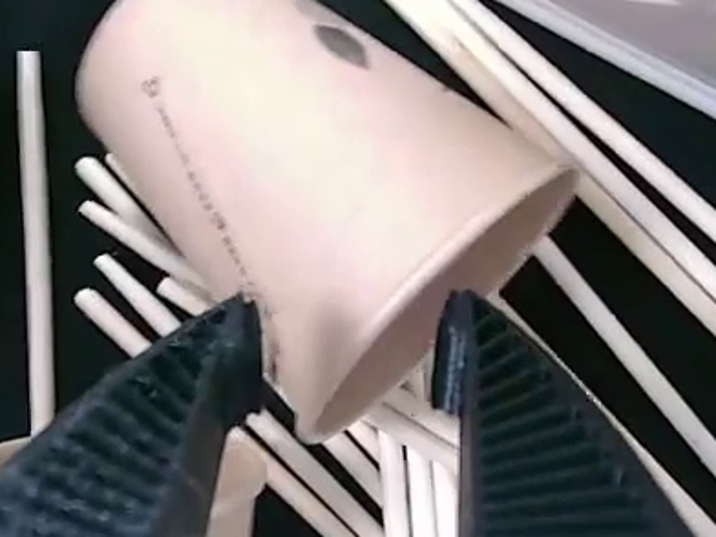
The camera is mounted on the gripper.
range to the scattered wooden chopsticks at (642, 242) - 0.21 m.
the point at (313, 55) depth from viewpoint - 0.16 m.
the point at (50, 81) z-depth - 0.22 m.
